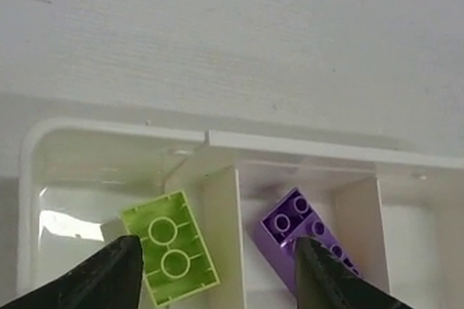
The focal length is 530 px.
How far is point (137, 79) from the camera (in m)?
0.280
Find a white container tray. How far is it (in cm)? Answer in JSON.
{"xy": [428, 227], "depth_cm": 34.9}
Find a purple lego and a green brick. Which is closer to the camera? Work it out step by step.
Purple lego: pixel (292, 220), depth ≈ 28.0 cm
Green brick: pixel (178, 263), depth ≈ 24.5 cm
Depths: 24.5 < 28.0
Closer: green brick
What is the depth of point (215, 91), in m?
0.301
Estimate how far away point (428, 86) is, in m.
0.385
